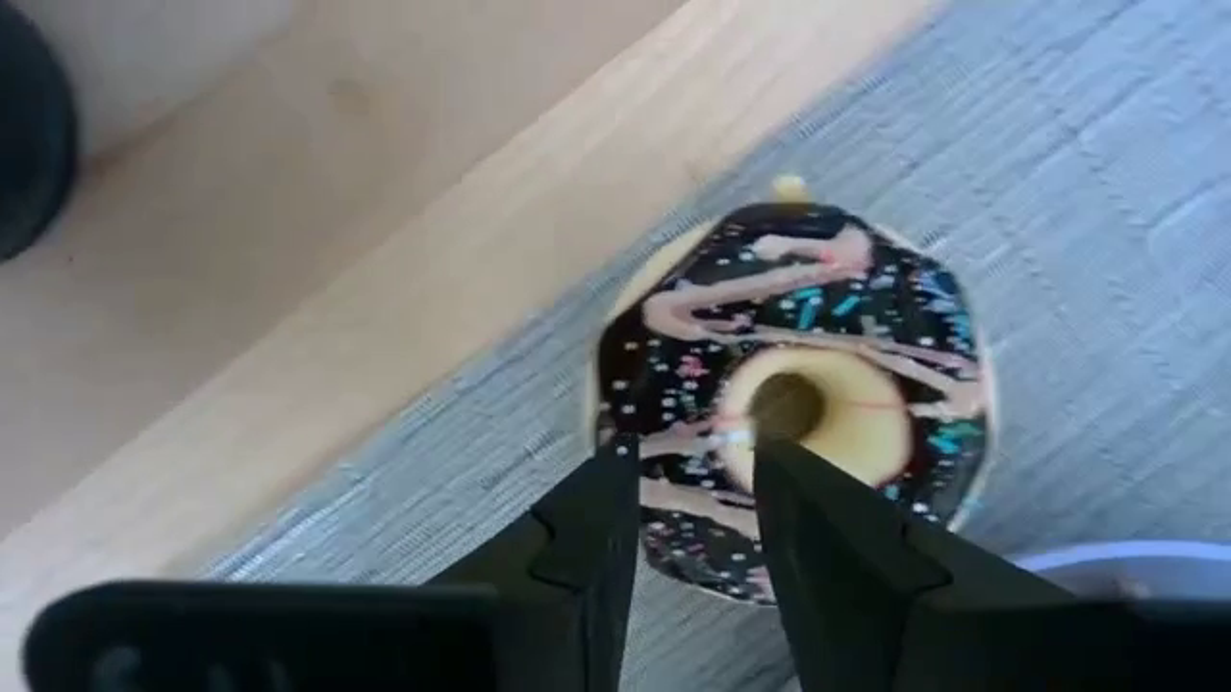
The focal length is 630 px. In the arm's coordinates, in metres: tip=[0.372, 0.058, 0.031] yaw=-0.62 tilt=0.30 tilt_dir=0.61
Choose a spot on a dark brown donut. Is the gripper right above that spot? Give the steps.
Dark brown donut: at (808, 306)
Spot straight below the gripper: (672, 452)
Offset right in the image ≈ 0.025 m
Offset up in the image ≈ 0.027 m
Image right, in the arm's axes = (cos(yaw), sin(yaw)) = (cos(-0.62), sin(-0.62)) = (0.814, -0.581)
Image up, in the arm's axes = (-sin(yaw), cos(yaw)) = (0.581, 0.814)
Move = offset right × image right + offset up × image up = 0.025 × (0.814, -0.581) + 0.027 × (0.581, 0.814) = (0.036, 0.007) m
Target = tip + move = (0.372, 0.058) + (0.036, 0.007) = (0.408, 0.065) m
Length of the move = √(0.036² + 0.007²) = 0.037 m
Lined up (within 0.02 m)? 0.037 ≥ 0.02, so no
